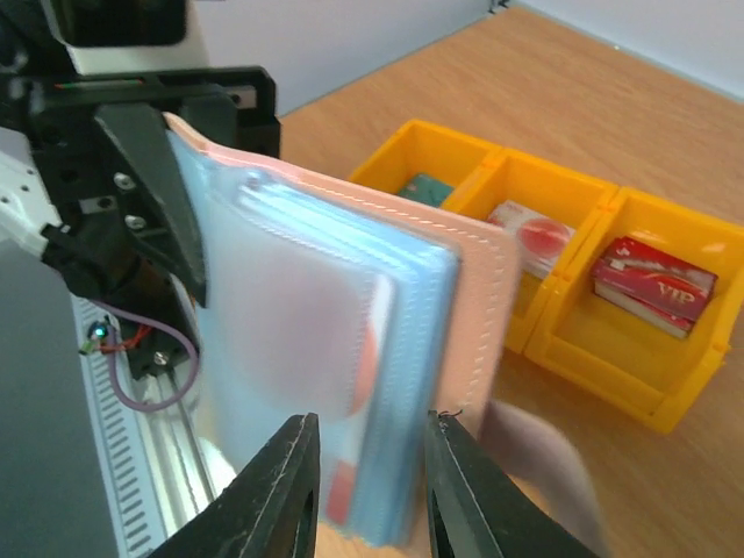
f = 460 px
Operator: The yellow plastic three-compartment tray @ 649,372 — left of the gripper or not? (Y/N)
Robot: N
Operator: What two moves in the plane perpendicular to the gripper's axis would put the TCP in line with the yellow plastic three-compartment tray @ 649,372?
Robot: 23.9 cm to the right, 17.3 cm down
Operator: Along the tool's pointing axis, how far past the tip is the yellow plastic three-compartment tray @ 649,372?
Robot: ~24.6 cm
